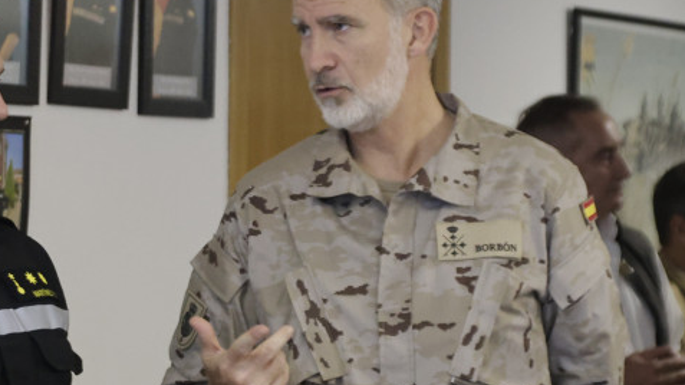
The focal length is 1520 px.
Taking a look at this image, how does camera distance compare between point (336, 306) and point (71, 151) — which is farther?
point (71, 151)

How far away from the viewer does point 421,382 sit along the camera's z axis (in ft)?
7.81

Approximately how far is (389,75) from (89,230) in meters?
2.10

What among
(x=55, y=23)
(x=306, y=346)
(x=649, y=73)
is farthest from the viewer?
(x=649, y=73)

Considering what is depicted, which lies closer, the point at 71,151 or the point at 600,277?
the point at 600,277

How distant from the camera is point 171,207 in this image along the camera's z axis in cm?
465

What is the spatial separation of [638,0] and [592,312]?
14.4ft

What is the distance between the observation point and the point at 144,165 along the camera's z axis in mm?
4563

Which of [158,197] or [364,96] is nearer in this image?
[364,96]

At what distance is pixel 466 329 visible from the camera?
2.38 meters

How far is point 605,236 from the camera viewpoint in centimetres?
369

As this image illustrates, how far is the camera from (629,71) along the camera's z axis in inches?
258

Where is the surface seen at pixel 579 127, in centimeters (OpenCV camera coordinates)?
(60, -17, 386)

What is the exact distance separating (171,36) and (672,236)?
1644 mm

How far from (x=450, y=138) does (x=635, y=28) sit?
4277 millimetres

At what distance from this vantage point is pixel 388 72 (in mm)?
2466

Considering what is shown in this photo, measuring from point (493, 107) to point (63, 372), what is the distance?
3.69 meters

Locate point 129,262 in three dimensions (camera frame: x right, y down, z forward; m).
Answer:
(-0.63, 0.21, 4.52)

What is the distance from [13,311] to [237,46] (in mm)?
2610

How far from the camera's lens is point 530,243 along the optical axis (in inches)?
96.7

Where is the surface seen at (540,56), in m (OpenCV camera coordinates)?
(0.80, -0.55, 6.12)

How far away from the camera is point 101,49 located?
4412 millimetres

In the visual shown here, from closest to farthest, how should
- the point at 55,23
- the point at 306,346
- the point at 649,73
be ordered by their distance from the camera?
the point at 306,346 < the point at 55,23 < the point at 649,73
